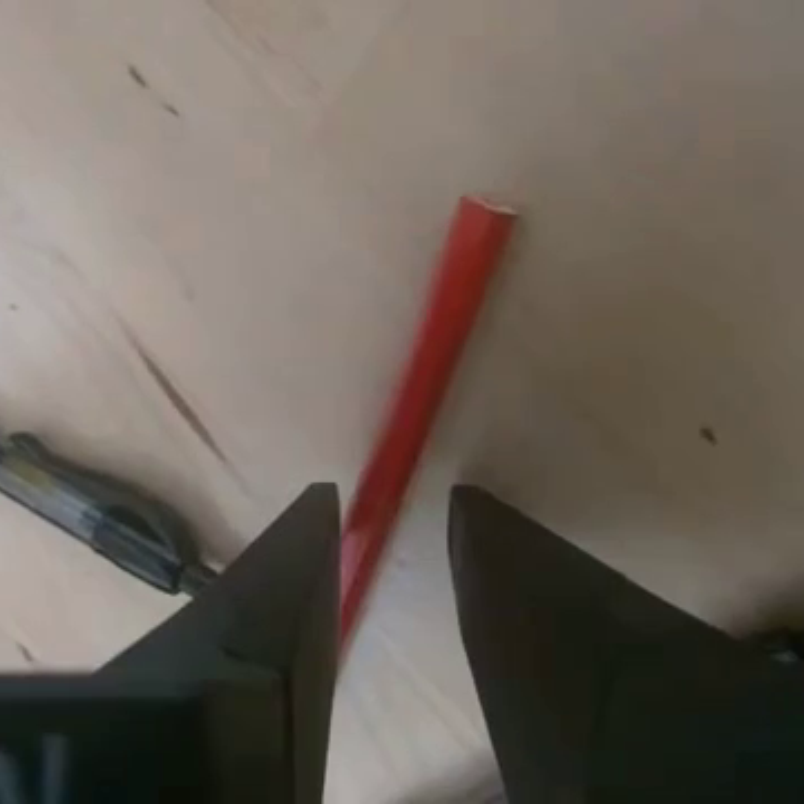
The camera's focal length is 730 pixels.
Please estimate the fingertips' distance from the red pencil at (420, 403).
18mm
